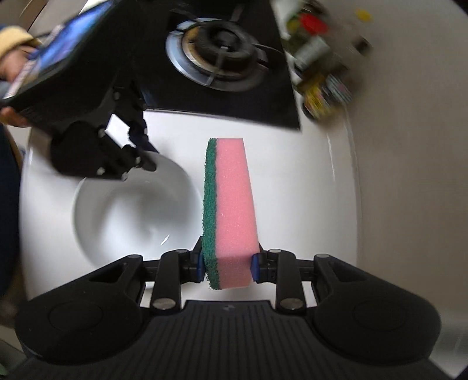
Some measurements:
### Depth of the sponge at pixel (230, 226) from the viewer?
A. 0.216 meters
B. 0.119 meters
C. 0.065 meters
B

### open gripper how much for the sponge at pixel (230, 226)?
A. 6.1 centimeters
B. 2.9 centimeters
B

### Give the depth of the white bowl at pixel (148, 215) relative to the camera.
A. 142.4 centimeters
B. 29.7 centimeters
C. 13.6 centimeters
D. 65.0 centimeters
B

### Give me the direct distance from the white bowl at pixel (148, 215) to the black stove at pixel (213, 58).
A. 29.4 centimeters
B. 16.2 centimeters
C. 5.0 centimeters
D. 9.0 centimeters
A

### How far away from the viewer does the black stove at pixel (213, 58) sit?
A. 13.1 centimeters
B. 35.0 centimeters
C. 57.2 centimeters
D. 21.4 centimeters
B

